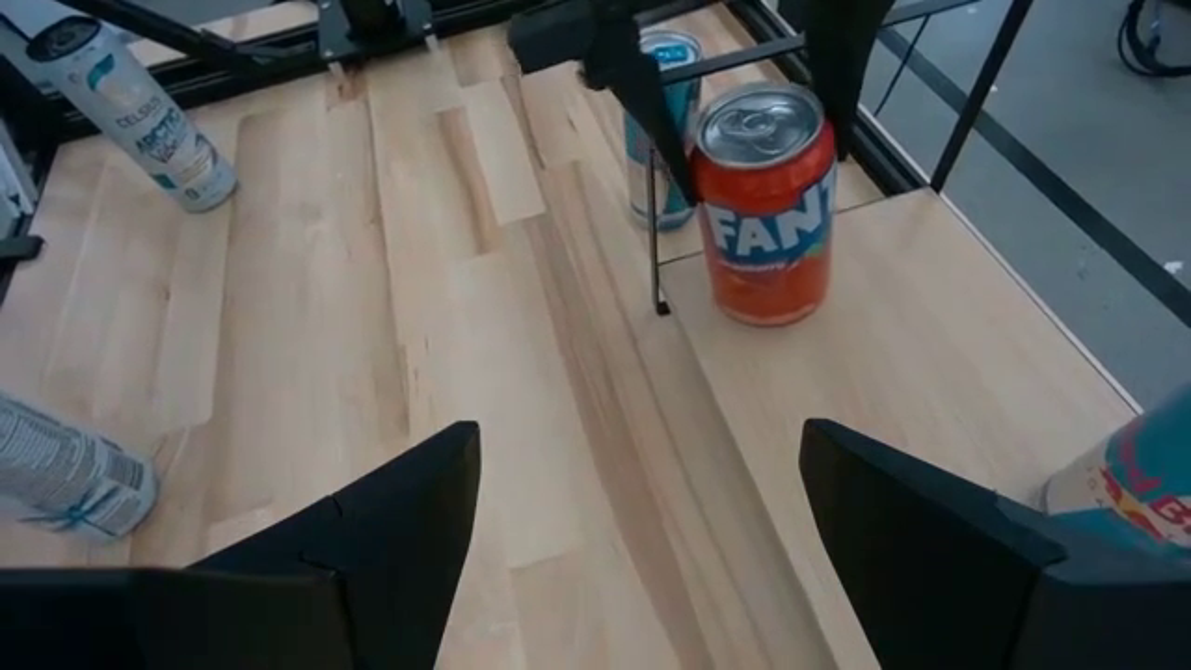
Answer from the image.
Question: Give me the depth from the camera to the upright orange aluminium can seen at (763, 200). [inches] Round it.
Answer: ~10 inches

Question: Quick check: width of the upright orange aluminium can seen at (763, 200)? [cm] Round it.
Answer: ~6 centimetres

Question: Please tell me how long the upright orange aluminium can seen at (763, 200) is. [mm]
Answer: ~123 millimetres

